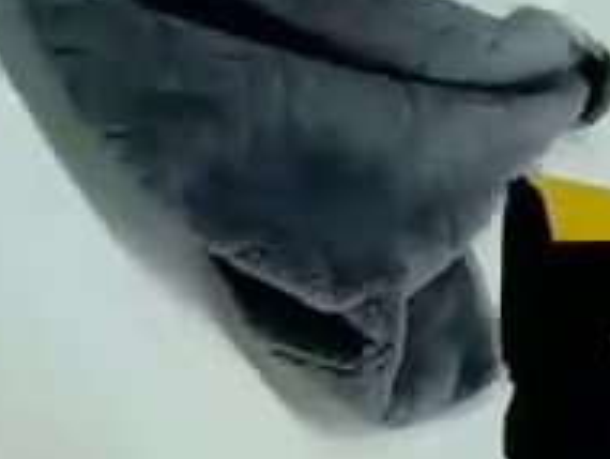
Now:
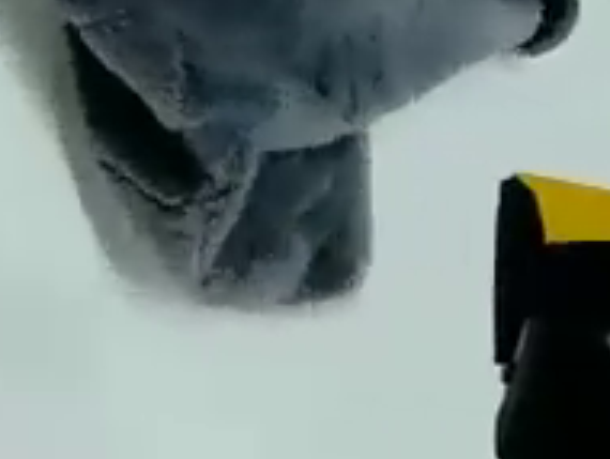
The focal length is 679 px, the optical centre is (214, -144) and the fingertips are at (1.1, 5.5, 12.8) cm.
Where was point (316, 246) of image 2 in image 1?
[461, 356]
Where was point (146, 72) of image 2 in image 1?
[294, 277]
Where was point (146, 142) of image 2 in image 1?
[312, 329]
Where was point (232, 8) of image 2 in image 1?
[339, 197]
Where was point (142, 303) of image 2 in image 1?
[337, 446]
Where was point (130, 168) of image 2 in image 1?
[302, 351]
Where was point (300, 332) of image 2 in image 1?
[460, 425]
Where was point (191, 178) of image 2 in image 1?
[356, 345]
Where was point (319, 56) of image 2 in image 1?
[418, 208]
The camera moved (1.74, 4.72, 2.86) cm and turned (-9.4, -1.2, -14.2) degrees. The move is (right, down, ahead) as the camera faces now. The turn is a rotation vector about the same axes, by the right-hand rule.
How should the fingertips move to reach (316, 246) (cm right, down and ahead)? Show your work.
Same point in image 1: (461, 356)
Lens distortion: too large to triangulate
Estimated depth ≈ 19.7 cm
Right of the camera ≈ 3.4 cm
Down from the camera ≈ 13.0 cm
Offset = (right, down, depth) - fingertips = (3.4, 13.0, 19.7) - (1.1, 5.5, 12.8) = (2.3, 7.5, 6.9) cm
Is that point where the fingertips would close? no
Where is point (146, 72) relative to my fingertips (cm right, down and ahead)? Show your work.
Same point in image 1: (294, 277)
Lens distortion: too large to triangulate
Estimated depth ≈ 17.7 cm
Right of the camera ≈ -1.8 cm
Down from the camera ≈ 5.9 cm
Offset = (right, down, depth) - fingertips = (-1.8, 5.9, 17.7) - (1.1, 5.5, 12.8) = (-2.9, 0.4, 4.9) cm
Is that point where the fingertips would close? no
